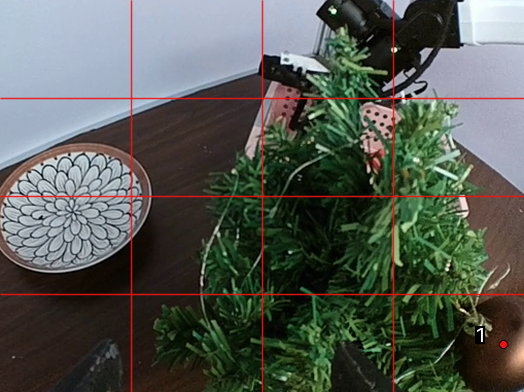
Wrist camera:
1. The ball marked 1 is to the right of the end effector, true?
yes
